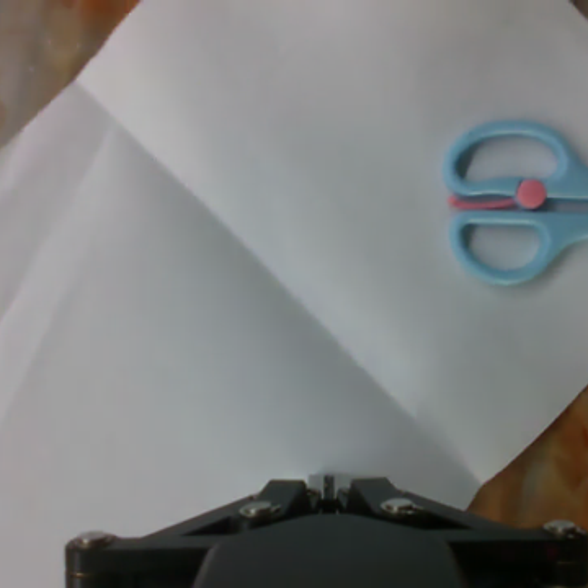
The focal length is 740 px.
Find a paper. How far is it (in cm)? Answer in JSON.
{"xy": [177, 319], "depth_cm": 27.0}
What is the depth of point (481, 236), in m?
0.27
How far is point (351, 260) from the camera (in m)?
0.27
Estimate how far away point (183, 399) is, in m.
0.27
